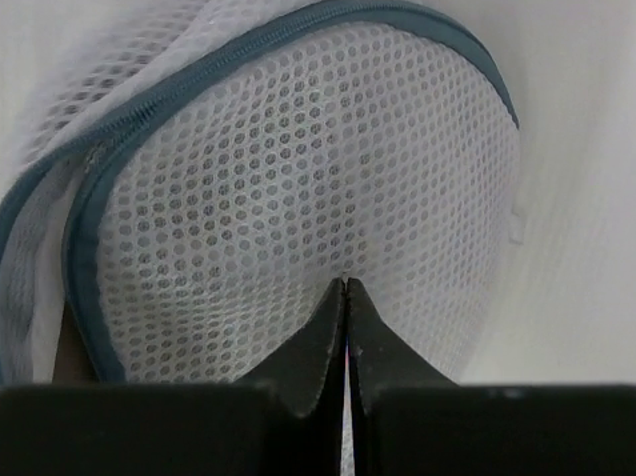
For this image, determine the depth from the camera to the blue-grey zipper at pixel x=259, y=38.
14.5 cm.
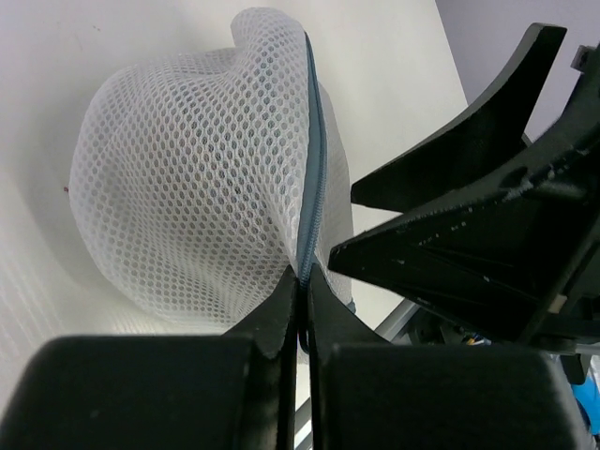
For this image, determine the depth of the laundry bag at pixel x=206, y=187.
14.0 cm.
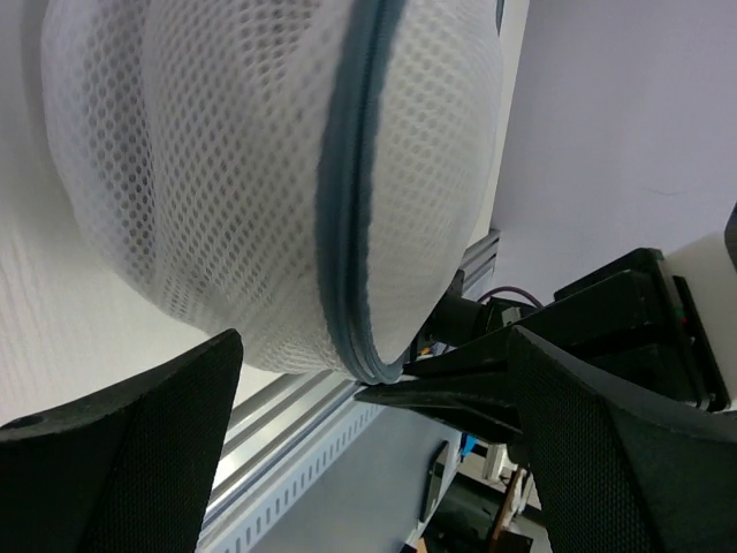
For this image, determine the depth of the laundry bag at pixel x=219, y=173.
11.7 cm.
